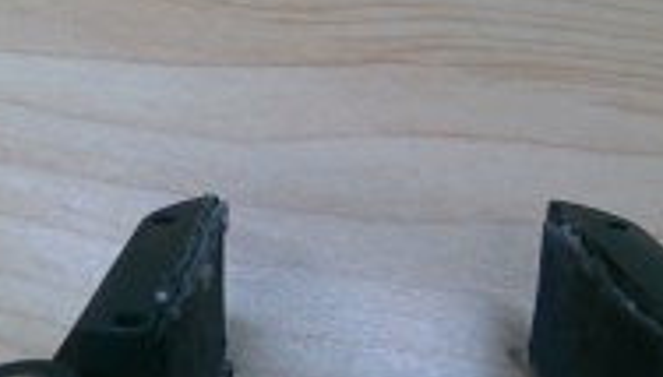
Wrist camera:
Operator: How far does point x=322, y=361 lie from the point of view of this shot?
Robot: 108 mm.
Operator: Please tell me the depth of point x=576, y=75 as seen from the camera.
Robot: It's about 138 mm away.
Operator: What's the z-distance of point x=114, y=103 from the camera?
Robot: Looks like 132 mm.
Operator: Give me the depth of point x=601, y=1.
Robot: It's roughly 149 mm from the lens.
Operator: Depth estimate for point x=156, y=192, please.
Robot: I'd estimate 123 mm.
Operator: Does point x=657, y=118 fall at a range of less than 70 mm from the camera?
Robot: no
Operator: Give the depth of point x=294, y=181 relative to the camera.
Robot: 125 mm, roughly.
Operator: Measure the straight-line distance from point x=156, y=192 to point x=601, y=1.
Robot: The distance is about 91 mm.
